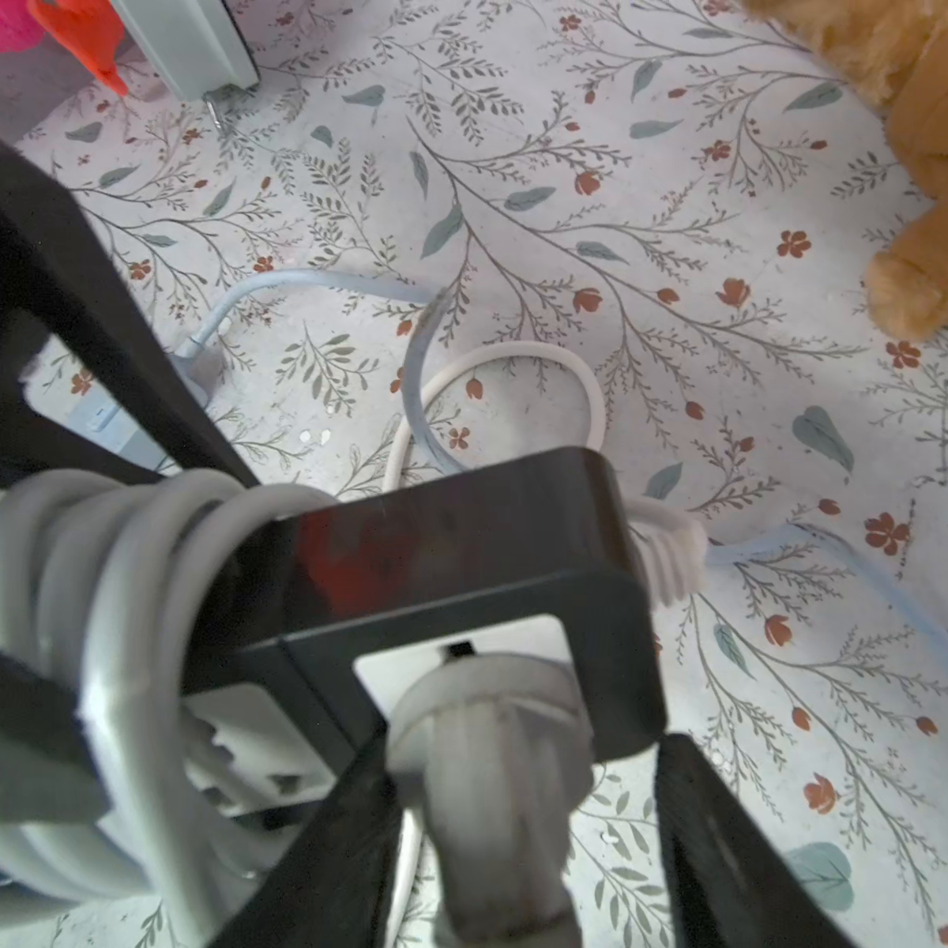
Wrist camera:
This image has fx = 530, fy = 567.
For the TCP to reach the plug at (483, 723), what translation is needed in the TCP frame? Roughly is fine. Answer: Left 1 centimeter, then up 2 centimeters, then back 1 centimeter
